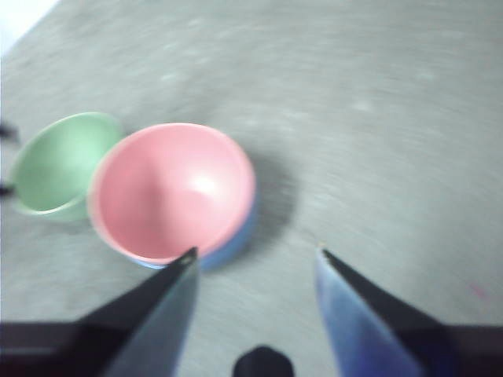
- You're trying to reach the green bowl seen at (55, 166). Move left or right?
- Left, as far as I can tell.
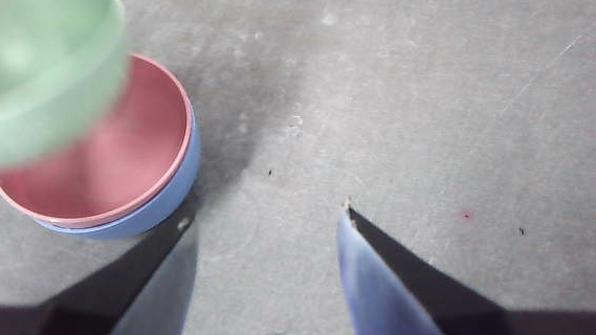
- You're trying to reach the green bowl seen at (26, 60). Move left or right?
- Left, as far as I can tell.
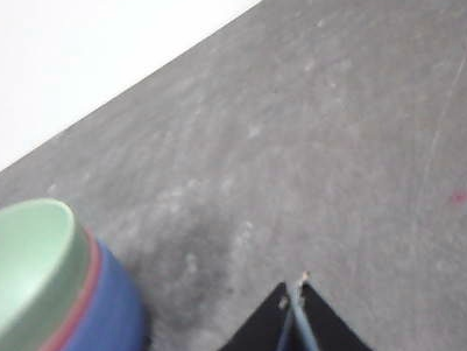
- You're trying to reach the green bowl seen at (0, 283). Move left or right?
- Left, as far as I can tell.
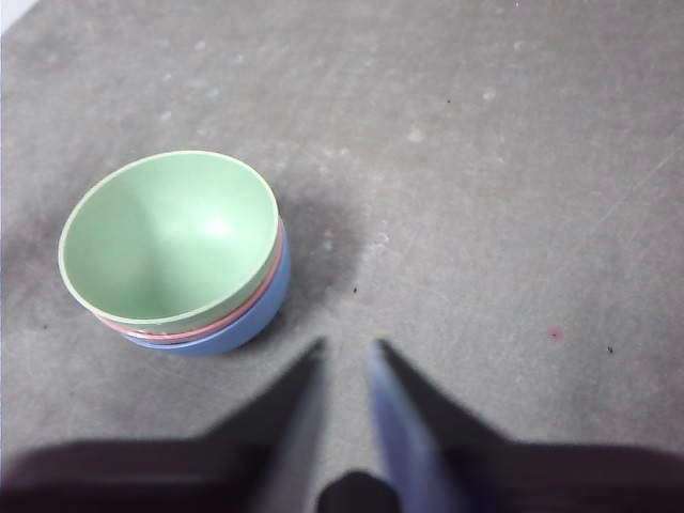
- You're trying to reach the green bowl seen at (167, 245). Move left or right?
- Left, as far as I can tell.
